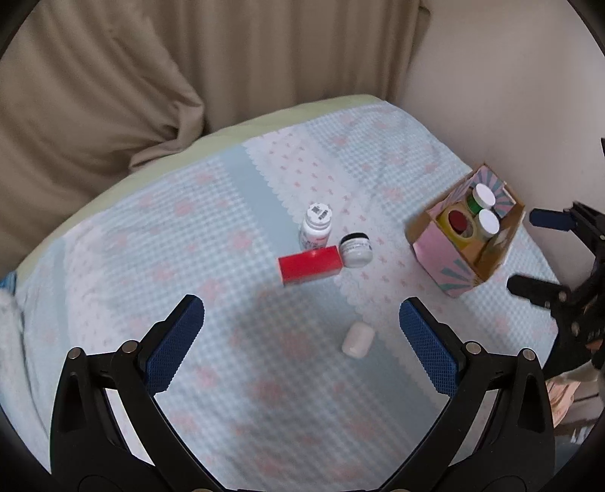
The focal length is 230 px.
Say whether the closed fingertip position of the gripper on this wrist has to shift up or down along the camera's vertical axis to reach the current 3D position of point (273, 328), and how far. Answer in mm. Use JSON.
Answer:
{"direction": "down", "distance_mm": 104}

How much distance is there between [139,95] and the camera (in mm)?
326

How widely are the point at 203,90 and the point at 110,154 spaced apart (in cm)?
28.5

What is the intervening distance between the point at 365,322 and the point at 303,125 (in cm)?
51.3

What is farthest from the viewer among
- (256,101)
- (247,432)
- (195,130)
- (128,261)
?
(256,101)

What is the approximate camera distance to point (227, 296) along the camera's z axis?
0.359m

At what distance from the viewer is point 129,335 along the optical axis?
30.4 centimetres

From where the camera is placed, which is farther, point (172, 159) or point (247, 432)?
point (172, 159)

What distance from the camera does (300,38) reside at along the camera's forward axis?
482 mm

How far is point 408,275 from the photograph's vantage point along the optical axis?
385 millimetres

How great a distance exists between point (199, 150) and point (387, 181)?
474 millimetres

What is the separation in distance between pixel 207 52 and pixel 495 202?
0.793 m

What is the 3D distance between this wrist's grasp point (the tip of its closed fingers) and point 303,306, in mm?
237

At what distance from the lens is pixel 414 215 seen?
1.490ft

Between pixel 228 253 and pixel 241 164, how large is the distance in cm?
23.0

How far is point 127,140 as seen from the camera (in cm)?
40.0

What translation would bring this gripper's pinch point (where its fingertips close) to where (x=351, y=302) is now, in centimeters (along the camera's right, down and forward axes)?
(8.2, 7.1, 23.0)

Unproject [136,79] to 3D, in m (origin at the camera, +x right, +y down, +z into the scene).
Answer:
(-0.335, -0.322, 0.296)

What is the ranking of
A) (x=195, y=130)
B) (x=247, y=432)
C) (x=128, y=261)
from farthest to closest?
(x=195, y=130)
(x=128, y=261)
(x=247, y=432)

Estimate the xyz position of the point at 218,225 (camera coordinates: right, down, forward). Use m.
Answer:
(-0.162, -0.024, 0.432)

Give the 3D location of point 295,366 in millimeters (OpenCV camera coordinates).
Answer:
(-8, 189, 304)

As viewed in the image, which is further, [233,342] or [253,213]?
[253,213]

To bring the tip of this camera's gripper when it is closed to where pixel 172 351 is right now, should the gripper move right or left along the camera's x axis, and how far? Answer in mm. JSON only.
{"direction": "left", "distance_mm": 52}

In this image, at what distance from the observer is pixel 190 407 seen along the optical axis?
0.254m

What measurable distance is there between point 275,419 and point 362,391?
0.135 m

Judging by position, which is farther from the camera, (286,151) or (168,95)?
(286,151)

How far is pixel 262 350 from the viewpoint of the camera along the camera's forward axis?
315 millimetres
